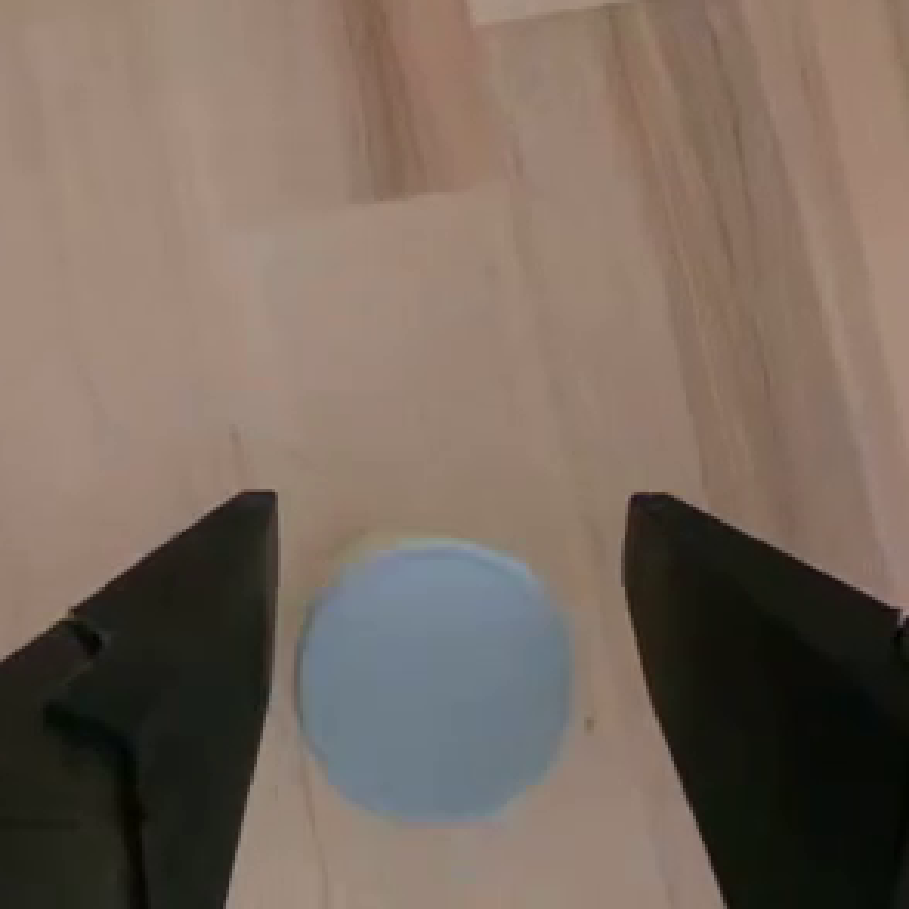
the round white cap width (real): 1.0 inches
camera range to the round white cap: 3.7 inches
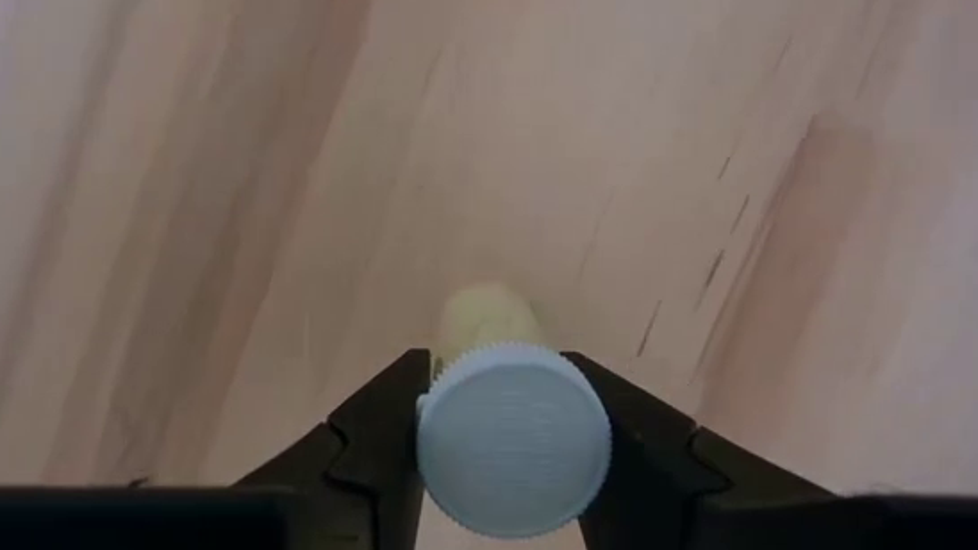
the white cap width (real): 1.0 inches
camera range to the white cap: 3.1 inches
